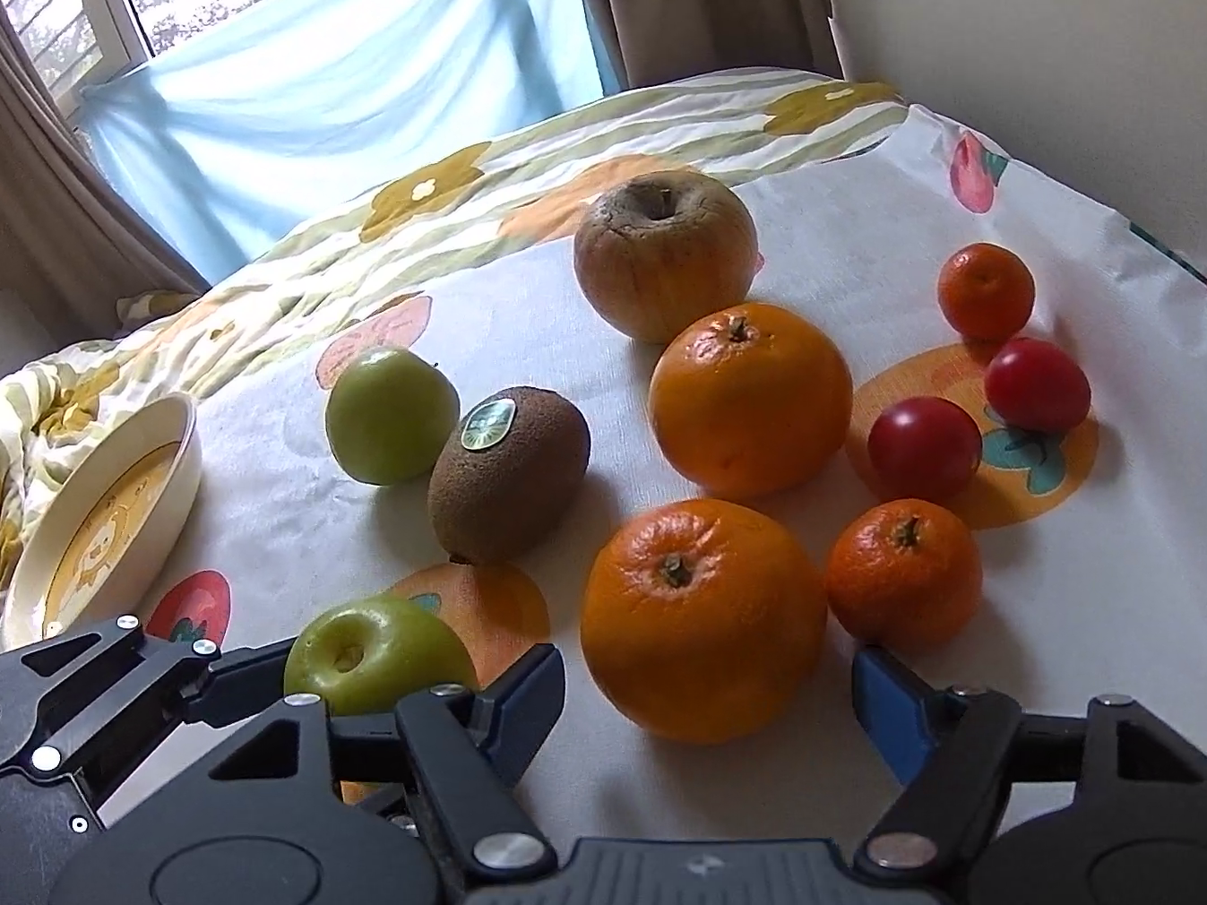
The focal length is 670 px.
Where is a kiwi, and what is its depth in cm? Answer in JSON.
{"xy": [512, 468], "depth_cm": 19.6}
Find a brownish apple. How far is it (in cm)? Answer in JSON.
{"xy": [666, 249], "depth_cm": 22.8}
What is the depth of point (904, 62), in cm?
102.5
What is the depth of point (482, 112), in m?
1.35
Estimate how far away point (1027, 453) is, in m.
0.20
